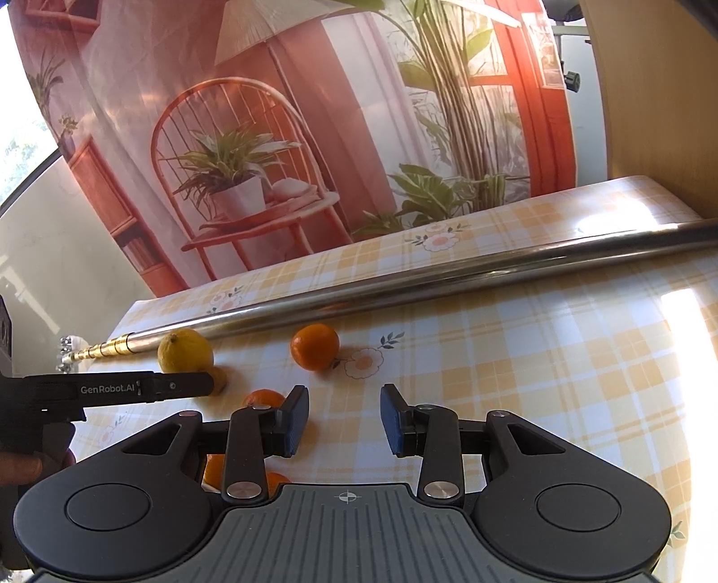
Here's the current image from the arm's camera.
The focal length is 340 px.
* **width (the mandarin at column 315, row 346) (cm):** 4
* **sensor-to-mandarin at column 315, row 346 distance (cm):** 25
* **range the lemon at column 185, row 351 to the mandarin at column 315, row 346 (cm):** 13
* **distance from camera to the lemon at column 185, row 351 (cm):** 28
